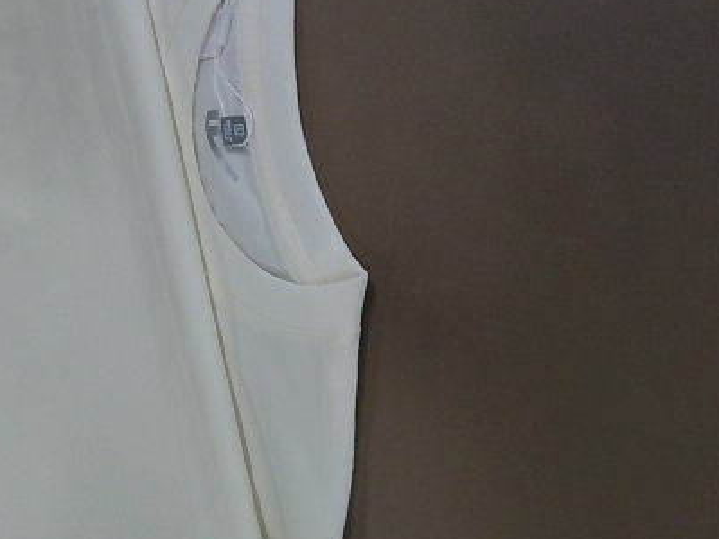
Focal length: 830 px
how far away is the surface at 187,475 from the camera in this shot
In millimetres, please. 388
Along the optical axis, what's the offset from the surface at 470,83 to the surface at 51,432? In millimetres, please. 115
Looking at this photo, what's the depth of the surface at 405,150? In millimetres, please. 339
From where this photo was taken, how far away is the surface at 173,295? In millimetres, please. 398
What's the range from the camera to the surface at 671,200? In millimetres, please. 281
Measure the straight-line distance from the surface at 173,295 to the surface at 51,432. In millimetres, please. 108
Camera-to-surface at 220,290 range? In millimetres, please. 384
